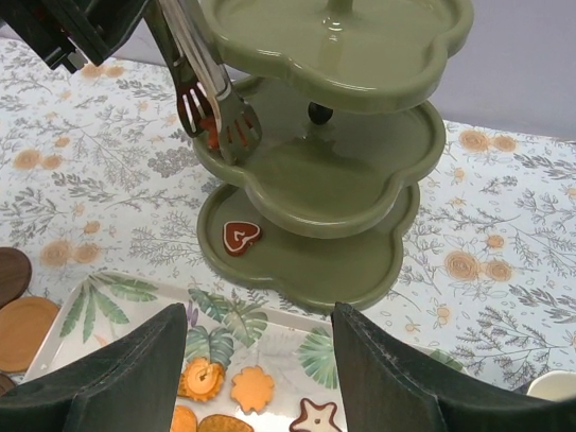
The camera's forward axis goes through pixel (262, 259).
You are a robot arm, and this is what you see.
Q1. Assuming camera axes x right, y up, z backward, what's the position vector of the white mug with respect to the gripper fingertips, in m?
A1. [0.225, -0.078, -0.163]

